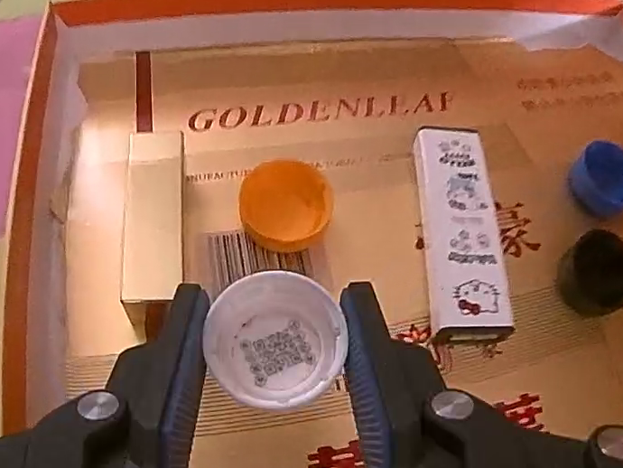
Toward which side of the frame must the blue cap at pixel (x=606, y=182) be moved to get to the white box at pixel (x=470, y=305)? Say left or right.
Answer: Left.
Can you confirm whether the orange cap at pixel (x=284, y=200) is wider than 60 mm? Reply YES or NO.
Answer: NO.
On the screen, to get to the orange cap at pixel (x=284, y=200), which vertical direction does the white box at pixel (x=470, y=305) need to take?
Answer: Up.
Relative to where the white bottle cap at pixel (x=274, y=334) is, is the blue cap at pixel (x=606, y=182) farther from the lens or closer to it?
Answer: Farther.
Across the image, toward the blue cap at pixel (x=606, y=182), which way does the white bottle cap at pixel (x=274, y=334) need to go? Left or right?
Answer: Right.
